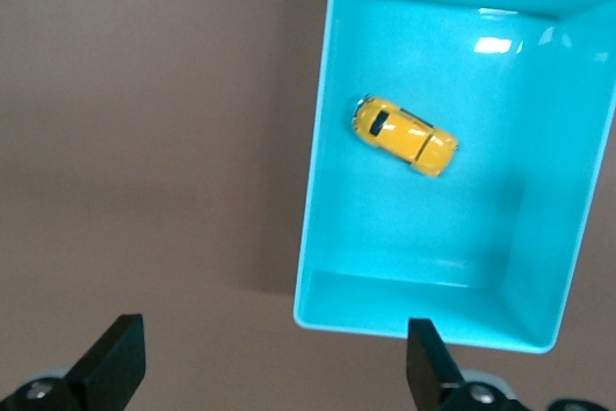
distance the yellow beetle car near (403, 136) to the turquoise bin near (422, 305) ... 17.5 centimeters
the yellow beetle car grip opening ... 4.4 centimeters
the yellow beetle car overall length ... 10.5 centimeters
